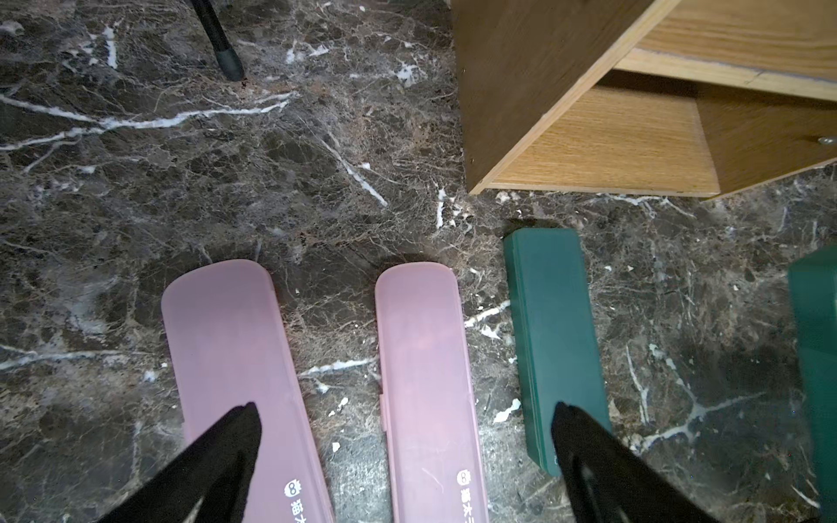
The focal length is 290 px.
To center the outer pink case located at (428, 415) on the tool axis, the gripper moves 0.5 inches right and 4.9 inches down.
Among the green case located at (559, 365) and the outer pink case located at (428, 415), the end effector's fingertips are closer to the outer pink case.
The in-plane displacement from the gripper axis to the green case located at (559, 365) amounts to 5.1 inches right and 4.2 inches down.
